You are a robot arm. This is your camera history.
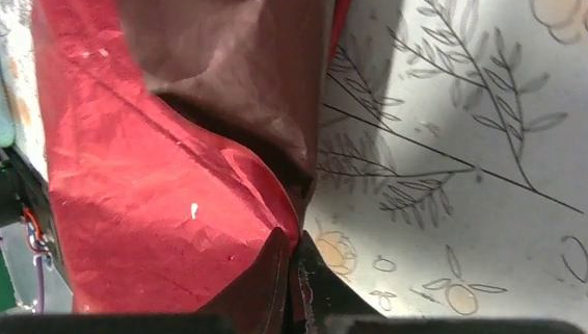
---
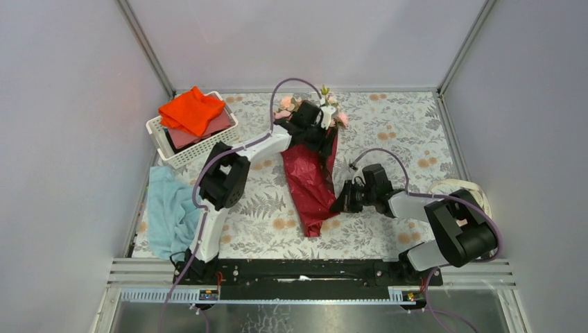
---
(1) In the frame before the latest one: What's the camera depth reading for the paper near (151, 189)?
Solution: 17.7 centimetres
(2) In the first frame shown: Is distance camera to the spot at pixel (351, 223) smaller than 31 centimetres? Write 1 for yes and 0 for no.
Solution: 1
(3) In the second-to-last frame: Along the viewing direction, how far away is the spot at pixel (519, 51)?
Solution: 9.5 centimetres
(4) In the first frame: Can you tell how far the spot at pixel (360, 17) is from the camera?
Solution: 12.1 centimetres
